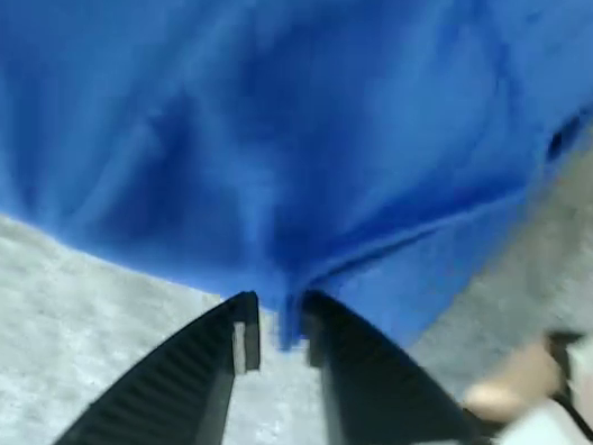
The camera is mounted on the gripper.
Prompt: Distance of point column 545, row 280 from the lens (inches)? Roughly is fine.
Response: 6 inches.

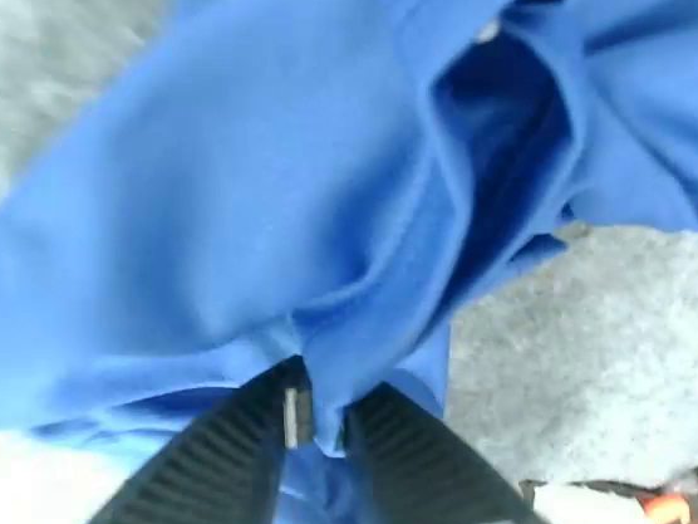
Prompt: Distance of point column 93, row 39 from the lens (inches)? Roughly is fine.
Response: 5 inches.

